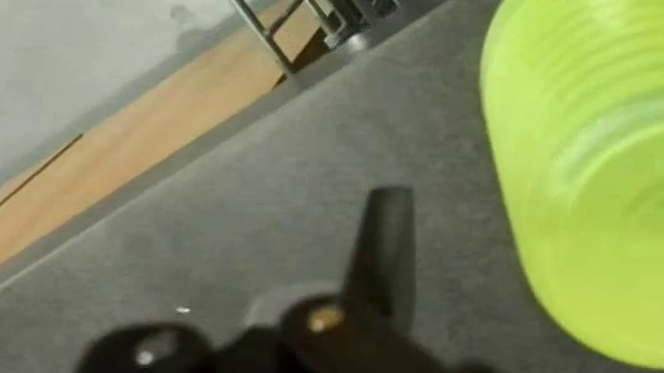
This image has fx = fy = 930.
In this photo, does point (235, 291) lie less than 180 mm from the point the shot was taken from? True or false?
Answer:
false
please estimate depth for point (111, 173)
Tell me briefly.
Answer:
About 638 mm from the camera.
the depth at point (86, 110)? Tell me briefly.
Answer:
The depth is 1270 mm.
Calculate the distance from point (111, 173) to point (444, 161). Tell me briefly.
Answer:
The distance is about 428 mm.
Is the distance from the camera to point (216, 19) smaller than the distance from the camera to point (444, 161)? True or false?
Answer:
false
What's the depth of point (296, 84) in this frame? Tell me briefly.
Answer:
259 mm from the camera.
